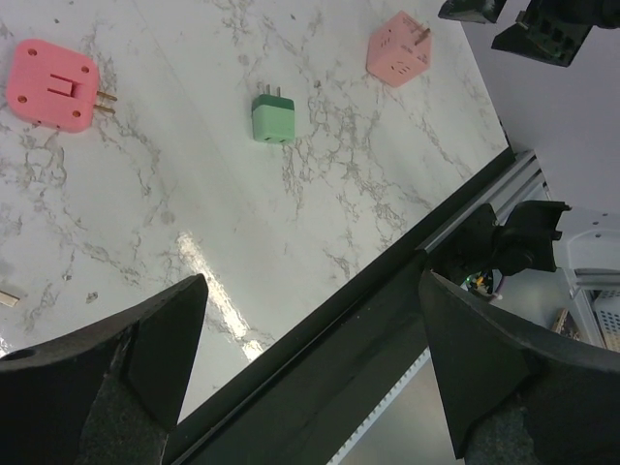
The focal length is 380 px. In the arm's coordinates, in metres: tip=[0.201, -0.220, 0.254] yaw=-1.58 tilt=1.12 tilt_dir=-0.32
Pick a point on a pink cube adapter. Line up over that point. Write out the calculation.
Pink cube adapter: pixel (52, 92)
Where the gripper would land: (176, 288)
Gap right in the image ≈ -0.108 m
Gap up in the image ≈ 0.155 m
Image right, in the arm's axes = (cos(yaw), sin(yaw)) = (cos(-1.58), sin(-1.58)) = (-0.009, -1.000)
Image up, in the arm's axes = (-sin(yaw), cos(yaw)) = (1.000, -0.009)
Move = gap right * image right + gap up * image up = -0.108 * (-0.009, -1.000) + 0.155 * (1.000, -0.009) = (0.156, 0.107) m
Target = tip + move = (0.201, -0.220) + (0.156, 0.107) = (0.357, -0.113) m
Length of the move = sqrt(0.156^2 + 0.107^2) = 0.189 m
Lined up to begin with (within 0.02 m)? 0.189 >= 0.02, so no
